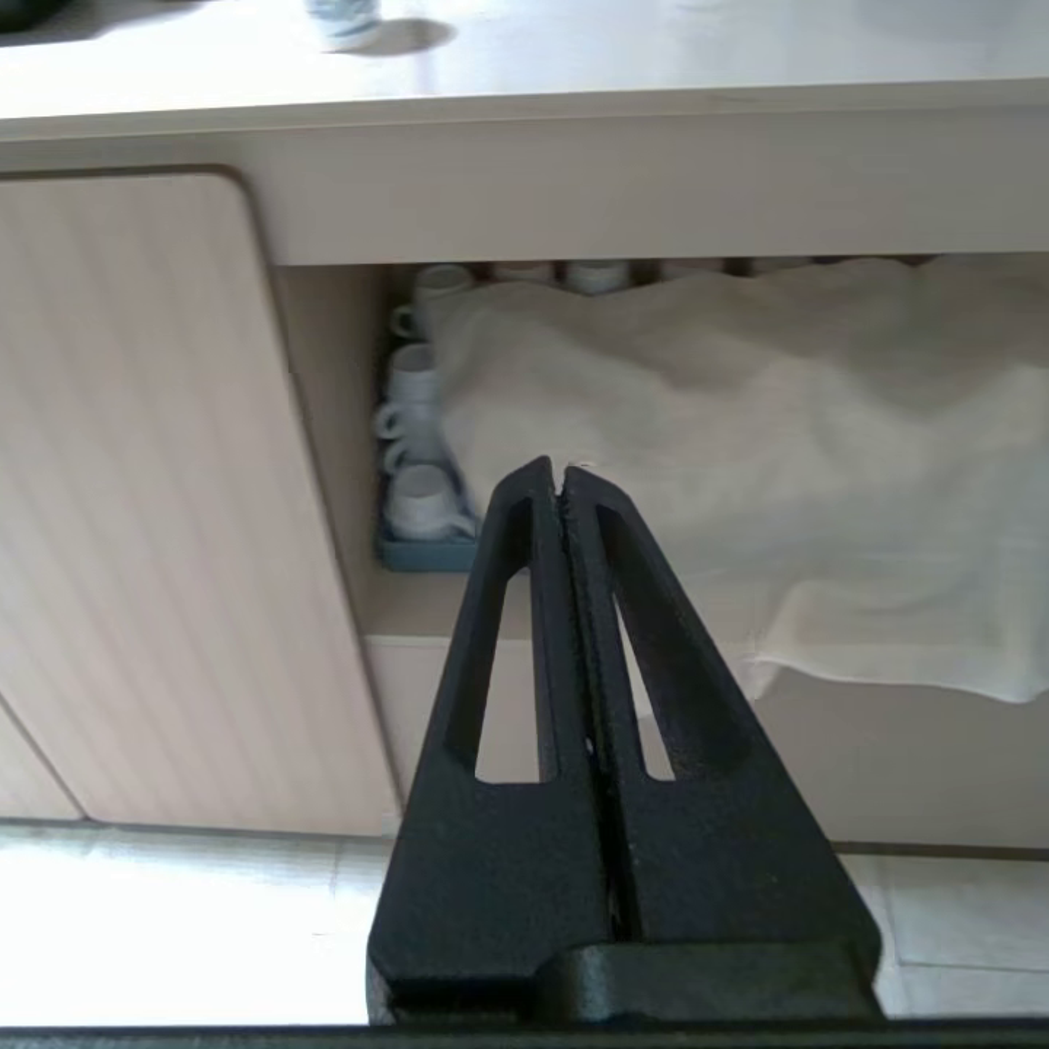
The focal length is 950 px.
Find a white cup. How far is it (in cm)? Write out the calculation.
Location: (426, 515)
Edge pixels: (431, 465), (431, 539)
Apparent size = 539 - 465 = 74 px
Actual size ≈ 7.2 cm
Depth = focal length × actual size / apparent size = 950 × 7.2 / 74 = 92.4 cm
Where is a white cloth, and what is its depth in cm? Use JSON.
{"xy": [937, 442], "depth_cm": 79.6}
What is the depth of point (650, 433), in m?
0.85
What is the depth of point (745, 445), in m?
0.83
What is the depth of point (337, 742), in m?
1.00
